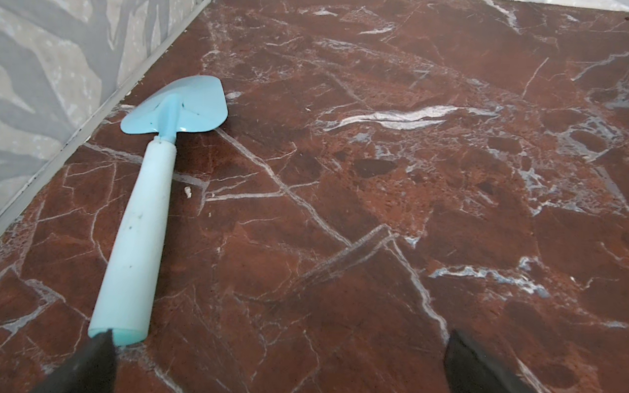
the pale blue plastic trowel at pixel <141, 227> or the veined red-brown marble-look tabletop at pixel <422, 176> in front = the pale blue plastic trowel
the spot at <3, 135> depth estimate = 0.237 m
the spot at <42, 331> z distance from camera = 0.162 m
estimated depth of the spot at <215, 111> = 0.215 m
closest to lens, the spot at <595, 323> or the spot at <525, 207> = the spot at <595, 323>
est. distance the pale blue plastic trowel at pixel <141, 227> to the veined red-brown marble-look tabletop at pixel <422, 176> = 0.169 m
